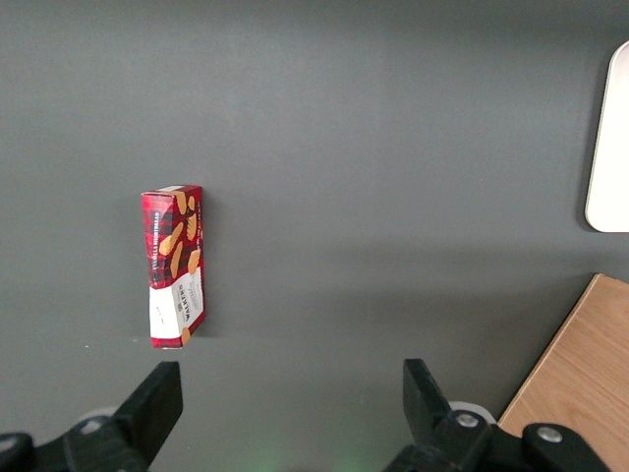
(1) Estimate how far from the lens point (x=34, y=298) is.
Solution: Somewhere near 56.3 cm.
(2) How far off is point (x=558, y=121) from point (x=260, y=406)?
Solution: The distance is about 61.4 cm.
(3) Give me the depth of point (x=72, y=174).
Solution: Looks like 52.3 cm.
